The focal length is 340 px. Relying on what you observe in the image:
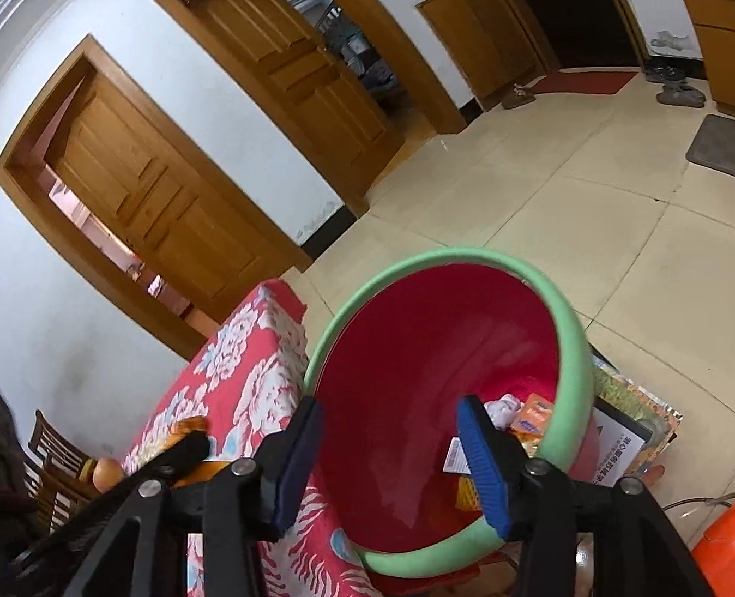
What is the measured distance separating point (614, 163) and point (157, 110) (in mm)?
2058

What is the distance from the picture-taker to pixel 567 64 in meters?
1.723

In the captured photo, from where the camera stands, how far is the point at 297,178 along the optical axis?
1709mm

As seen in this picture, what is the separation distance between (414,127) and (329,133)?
0.955m

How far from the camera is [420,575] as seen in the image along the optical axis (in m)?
0.121

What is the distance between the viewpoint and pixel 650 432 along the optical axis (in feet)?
0.814

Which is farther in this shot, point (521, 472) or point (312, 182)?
point (312, 182)

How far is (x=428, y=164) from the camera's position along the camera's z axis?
6.072 feet

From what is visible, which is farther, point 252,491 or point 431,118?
point 431,118

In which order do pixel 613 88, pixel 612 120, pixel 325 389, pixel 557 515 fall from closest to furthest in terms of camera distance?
pixel 557 515 → pixel 325 389 → pixel 612 120 → pixel 613 88

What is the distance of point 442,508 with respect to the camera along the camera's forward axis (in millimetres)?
315

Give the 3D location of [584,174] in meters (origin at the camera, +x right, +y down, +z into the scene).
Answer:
(0.780, -0.468, 0.975)

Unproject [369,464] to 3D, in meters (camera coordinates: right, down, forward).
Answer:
(0.001, 0.166, 0.307)

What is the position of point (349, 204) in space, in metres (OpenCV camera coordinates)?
(-0.106, -0.540, 1.880)

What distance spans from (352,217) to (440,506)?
1.749m

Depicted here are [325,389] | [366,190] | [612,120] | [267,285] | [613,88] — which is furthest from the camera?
[366,190]

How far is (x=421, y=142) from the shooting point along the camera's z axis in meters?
2.203

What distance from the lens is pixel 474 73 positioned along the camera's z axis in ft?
5.814

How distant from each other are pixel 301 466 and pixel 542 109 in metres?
2.060

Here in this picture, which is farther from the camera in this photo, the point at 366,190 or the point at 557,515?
the point at 366,190

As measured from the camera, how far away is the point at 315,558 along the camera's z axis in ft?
0.457

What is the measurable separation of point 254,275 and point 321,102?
4.017 feet

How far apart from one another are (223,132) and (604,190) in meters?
1.708
